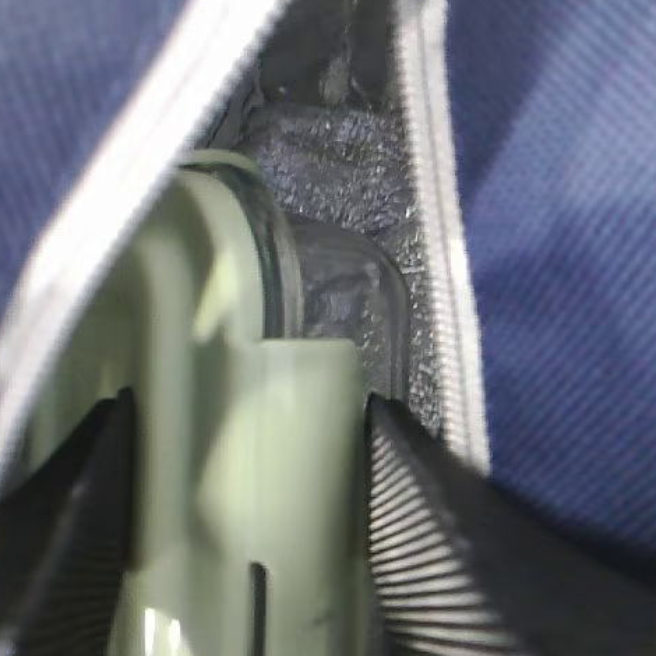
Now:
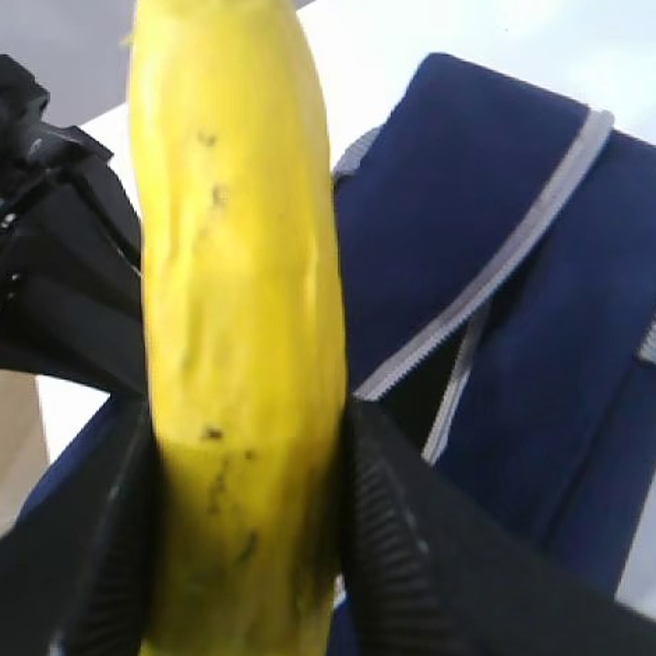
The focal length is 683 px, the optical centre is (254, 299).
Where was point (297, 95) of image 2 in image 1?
out of view
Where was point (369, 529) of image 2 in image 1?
on the gripper
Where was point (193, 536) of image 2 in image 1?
moved
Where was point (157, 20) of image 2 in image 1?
out of view
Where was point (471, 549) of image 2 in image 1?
on the gripper
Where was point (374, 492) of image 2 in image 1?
on the gripper
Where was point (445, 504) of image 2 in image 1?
on the gripper
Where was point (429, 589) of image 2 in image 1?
on the gripper
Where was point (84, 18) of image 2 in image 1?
out of view
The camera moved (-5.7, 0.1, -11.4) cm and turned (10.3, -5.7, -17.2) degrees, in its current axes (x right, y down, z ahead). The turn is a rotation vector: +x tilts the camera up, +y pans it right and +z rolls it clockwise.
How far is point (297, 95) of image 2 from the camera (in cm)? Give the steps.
In image 1: out of view, so can't triangulate
Depth ≈ 10.5 cm
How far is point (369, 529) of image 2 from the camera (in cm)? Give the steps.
In image 1: it moves with the camera, so can't triangulate
Depth ≈ 9.3 cm
